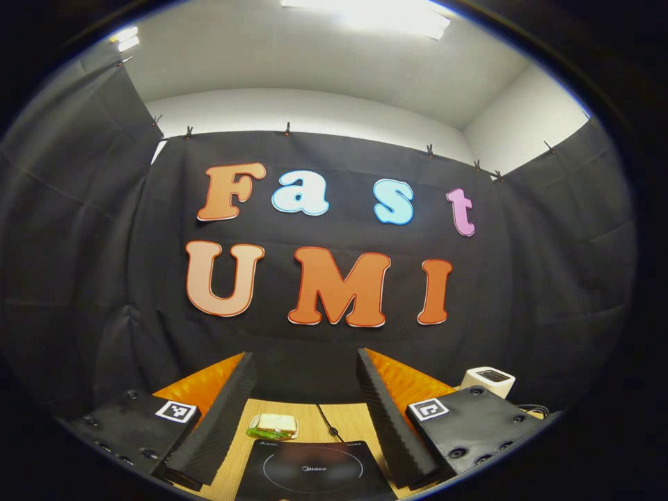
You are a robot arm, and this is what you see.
Is the surface at <360, 138> located more distant from the camera compared to the surface at <345, 89>? Yes or no?
No.

Report the depth value at the surface at <372, 101>.
~248.8 centimeters.

How far back from the lens is the surface at <266, 323>?
~66.7 centimeters.

How far is the surface at <280, 331> away from the surface at <372, 101>?
~341.1 centimeters.

I need to know which of the surface at <280, 331> and the surface at <361, 237> is farther from the camera.
The surface at <361, 237>.

Find the depth of the surface at <431, 369>.
~70.8 centimeters.

Let me check the distance from the surface at <431, 369> to the surface at <360, 138>.
~136.8 centimeters.

